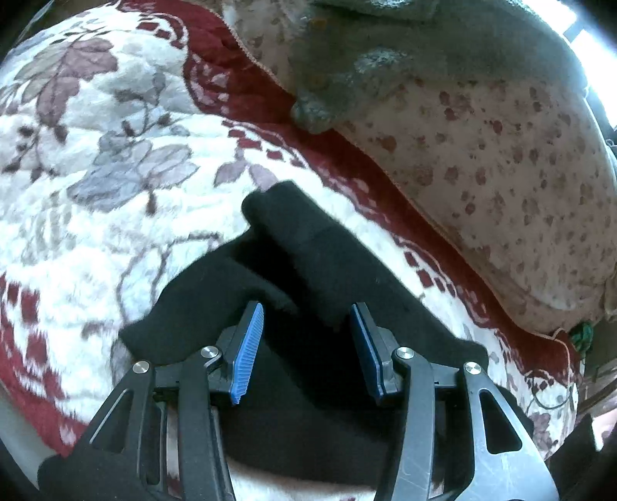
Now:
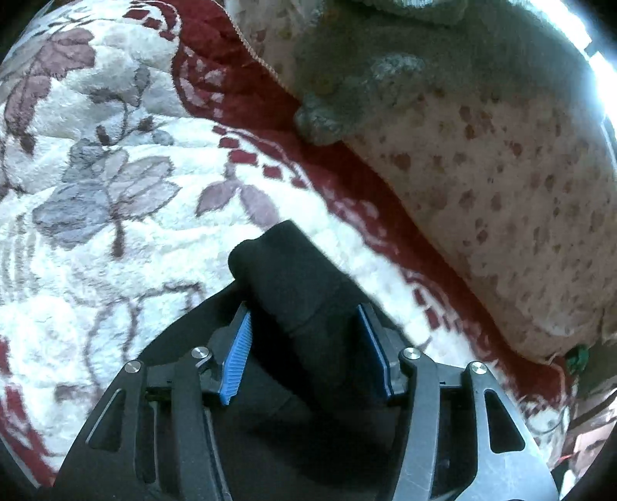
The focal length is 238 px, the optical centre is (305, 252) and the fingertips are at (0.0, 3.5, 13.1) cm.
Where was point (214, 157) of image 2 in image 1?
[225, 144]
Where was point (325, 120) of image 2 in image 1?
[317, 111]
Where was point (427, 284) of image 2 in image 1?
[418, 250]
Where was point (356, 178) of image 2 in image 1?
[347, 160]
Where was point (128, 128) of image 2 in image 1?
[149, 122]
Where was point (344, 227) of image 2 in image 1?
[337, 196]
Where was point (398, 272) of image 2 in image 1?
[388, 236]
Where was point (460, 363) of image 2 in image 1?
[456, 326]
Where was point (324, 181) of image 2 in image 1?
[319, 163]
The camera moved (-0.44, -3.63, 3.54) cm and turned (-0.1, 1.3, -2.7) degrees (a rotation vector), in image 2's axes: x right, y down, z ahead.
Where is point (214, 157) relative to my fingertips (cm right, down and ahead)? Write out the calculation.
Same point in image 1: (225, 144)
Lens distortion: too large to triangulate
Depth by eye: about 19.2 cm
Right of the camera: about -8.3 cm
Down from the camera: about -8.6 cm
From the fingertips = (right, down, depth) - fingertips = (-8.3, -8.6, 19.2) - (0.0, 3.5, 13.1) = (-8.3, -12.1, 6.1) cm
Between the fingers? no
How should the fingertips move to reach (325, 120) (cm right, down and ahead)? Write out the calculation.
Same point in image 1: (317, 111)
Lens distortion: too large to triangulate
Depth by eye: about 24.8 cm
Right of the camera: about 2.3 cm
Down from the camera: about -15.5 cm
From the fingertips = (right, down, depth) - fingertips = (2.3, -15.5, 24.8) - (0.0, 3.5, 13.1) = (2.3, -19.0, 11.7) cm
Between the fingers? no
